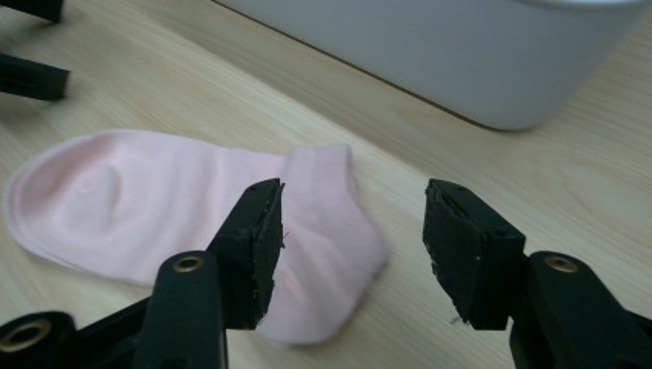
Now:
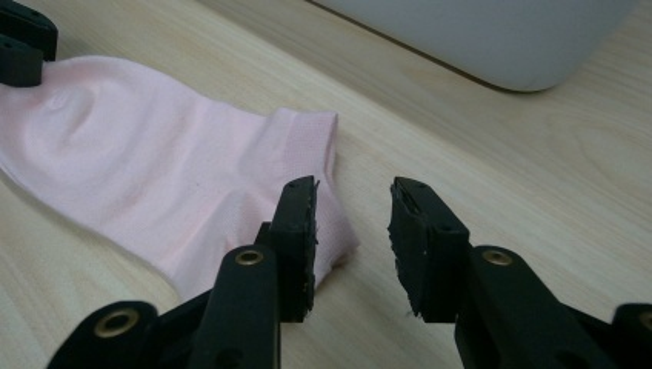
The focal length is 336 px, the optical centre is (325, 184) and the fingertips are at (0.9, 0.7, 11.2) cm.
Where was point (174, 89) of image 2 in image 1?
[190, 145]
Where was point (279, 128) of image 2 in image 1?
[299, 164]
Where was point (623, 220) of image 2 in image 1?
[605, 254]
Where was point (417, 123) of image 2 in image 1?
[411, 163]
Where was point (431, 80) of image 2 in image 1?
[422, 120]
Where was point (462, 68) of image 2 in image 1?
[451, 107]
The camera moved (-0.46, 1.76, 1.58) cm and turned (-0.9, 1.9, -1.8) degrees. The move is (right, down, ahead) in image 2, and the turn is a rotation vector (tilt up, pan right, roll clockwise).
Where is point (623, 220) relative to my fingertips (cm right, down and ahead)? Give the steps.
Same point in image 1: (605, 254)
Lens distortion: small
Corrected for the turn = (605, 254) rotated by (0.9, -1.9, 1.8) degrees = (584, 255)
Shift in x = 584 − 623 = -39 px
Pixels from centre = 584 − 325 = 259 px
Depth = (focal length × move right − pixels from centre × move ahead) ÷ shift = (336 × (-0.46) − 259 × 1.58) ÷ (-39) = (-154.56 − 409.22) ÷ (-39) = -563.78 ÷ (-39) = 14.5 cm
Right of the camera = (x − centre x) × depth ÷ focal length = (623 − 325) × 14.5 ÷ 336 = 12.9 cm
Down from the camera = (y − centre y) × depth ÷ focal length = (220 − 184) × 14.5 ÷ 336 = 1.6 cm
From the fingertips = (right, down, depth) − fingertips = (12.9, 1.6, 14.5) − (0.9, 0.7, 11.2) = (12.0, 0.9, 3.3) cm
Would the fingertips close on that exact spot? no
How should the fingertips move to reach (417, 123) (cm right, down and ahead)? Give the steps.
Same point in image 1: (411, 163)
Lens distortion: small
Corrected for the turn = (411, 163) rotated by (0.9, -1.9, 1.8) degrees = (400, 160)
Shift in y = 160 − 123 = 37 px
Pixels from centre = 160 − 184 = -24 px
Depth = (focal length × move down − pixels from centre × move ahead) ÷ shift = (336 × 1.76 − (-24) × 1.58) ÷ 37 = (591.36 − (-37.92)) ÷ 37 = 629.28 ÷ 37 = 17.0 cm
Right of the camera = (x − centre x) × depth ÷ focal length = (417 − 325) × 17.0 ÷ 336 = 4.7 cm
Down from the camera = (y − centre y) × depth ÷ focal length = (123 − 184) × 17.0 ÷ 336 = -3.1 cm
From the fingertips = (right, down, depth) − fingertips = (4.7, -3.1, 17.0) − (0.9, 0.7, 11.2) = (3.8, -3.8, 5.8) cm
Would the fingertips close on that exact spot? no
